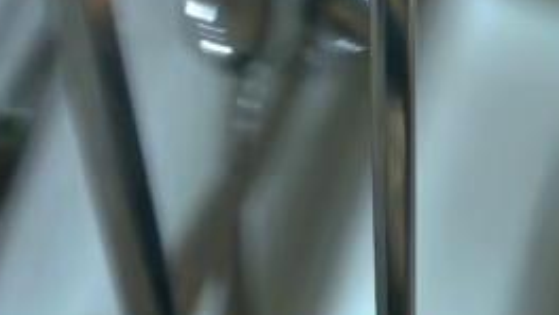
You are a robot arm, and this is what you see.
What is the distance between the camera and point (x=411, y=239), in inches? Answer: approx. 9.9 inches
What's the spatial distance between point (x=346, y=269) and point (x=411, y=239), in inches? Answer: approx. 1.7 inches
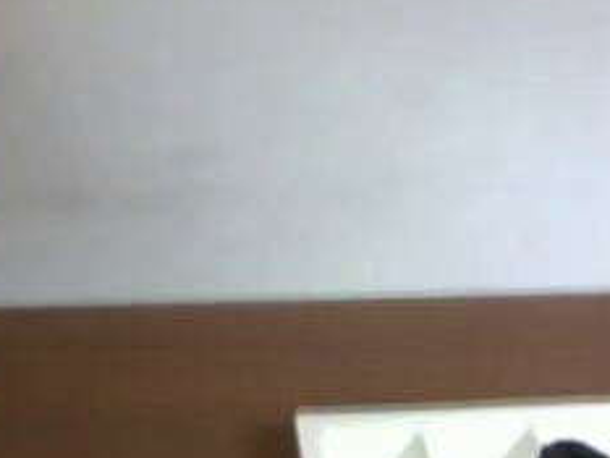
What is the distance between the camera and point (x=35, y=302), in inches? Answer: approx. 33.8 inches
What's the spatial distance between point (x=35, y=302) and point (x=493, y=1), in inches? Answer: approx. 20.6 inches
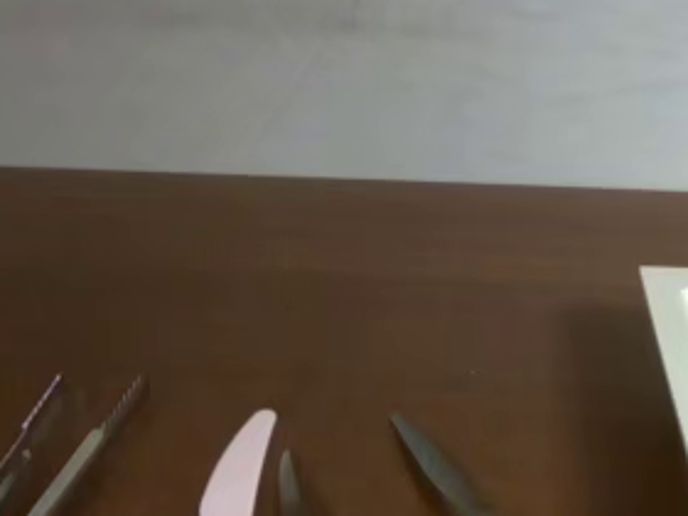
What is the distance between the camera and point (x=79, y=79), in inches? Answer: approx. 25.8 inches
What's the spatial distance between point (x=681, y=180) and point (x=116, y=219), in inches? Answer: approx. 16.3 inches
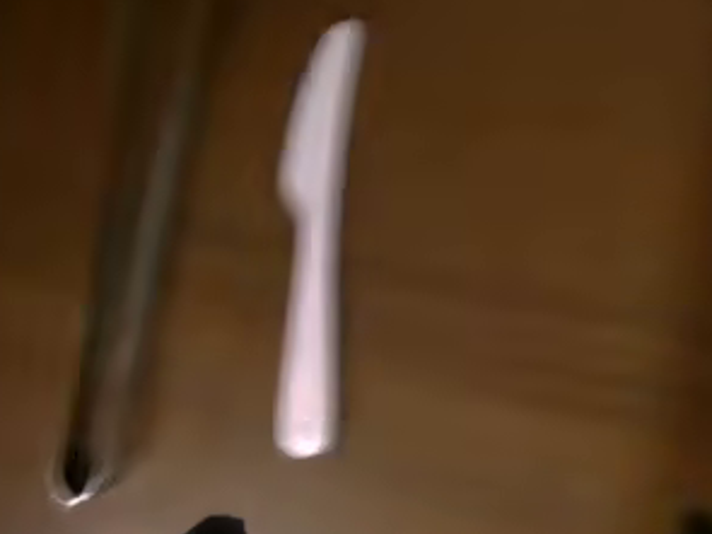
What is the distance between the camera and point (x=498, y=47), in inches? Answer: approx. 11.9 inches
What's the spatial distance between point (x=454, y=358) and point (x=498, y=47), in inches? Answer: approx. 4.8 inches
